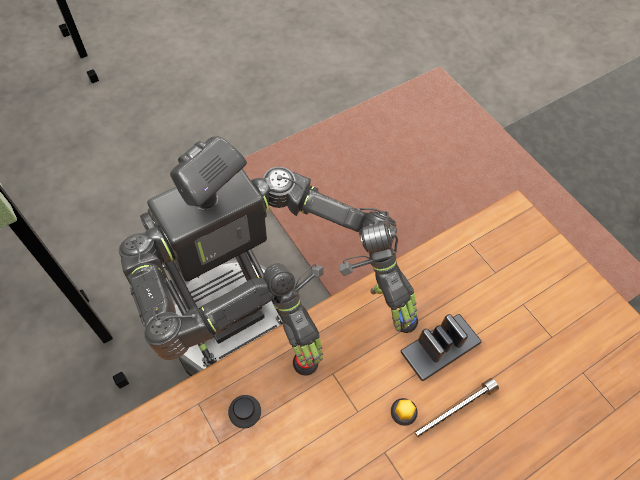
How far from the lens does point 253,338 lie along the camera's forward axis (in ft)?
7.57

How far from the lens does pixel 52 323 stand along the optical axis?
2581mm

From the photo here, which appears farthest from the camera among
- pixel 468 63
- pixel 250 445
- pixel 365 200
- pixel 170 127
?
pixel 468 63

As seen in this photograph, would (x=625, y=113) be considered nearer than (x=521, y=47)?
Yes

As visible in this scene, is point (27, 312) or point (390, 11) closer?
point (27, 312)

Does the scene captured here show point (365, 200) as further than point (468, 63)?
No

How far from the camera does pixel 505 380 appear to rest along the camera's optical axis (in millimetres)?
1726

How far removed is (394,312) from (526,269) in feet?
2.23

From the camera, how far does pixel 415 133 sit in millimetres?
3168

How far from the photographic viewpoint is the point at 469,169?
10.021 ft

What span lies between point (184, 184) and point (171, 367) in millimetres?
1313

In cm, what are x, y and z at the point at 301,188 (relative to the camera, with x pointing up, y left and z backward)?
(14.8, 5.3, -169.6)

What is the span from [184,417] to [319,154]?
175.4 centimetres

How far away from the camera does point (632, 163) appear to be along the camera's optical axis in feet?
10.19

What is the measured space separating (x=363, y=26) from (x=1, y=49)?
7.017ft

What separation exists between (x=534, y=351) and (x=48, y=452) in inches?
73.18

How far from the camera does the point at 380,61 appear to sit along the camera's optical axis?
346.6cm

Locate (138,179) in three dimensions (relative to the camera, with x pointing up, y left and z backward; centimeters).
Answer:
(30.7, 92.0, -298.6)

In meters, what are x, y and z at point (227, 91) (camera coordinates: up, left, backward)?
(0.834, 0.520, -3.311)

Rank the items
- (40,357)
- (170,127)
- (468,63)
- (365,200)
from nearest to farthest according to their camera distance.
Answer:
(40,357)
(365,200)
(170,127)
(468,63)

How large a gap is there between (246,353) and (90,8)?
2846 millimetres

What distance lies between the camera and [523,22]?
12.064ft

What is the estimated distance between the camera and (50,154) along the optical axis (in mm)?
3051
